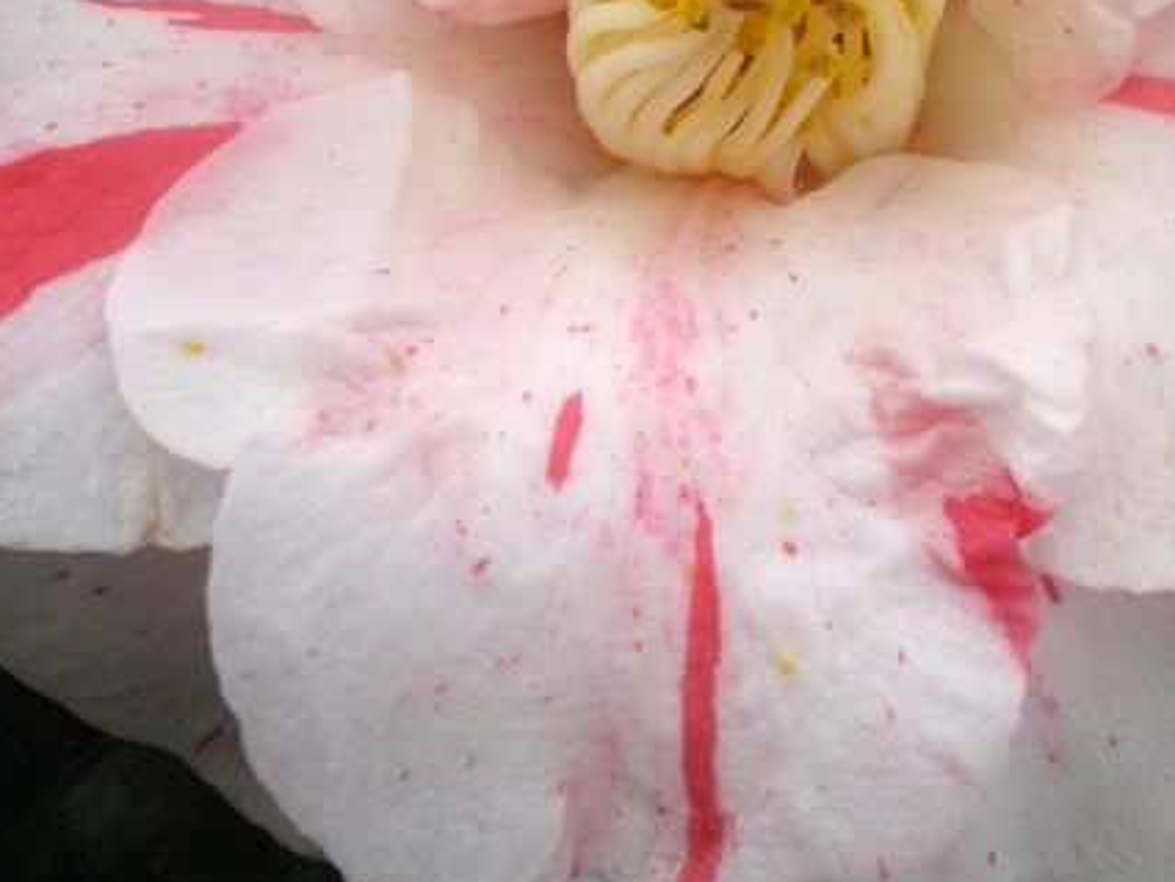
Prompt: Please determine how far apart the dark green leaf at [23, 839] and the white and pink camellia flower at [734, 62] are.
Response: 6.8cm

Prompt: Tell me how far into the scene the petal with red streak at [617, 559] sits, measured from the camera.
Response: 18.1cm

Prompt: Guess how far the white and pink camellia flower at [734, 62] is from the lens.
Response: 20.5cm

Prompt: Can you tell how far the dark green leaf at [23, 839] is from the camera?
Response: 23.0cm

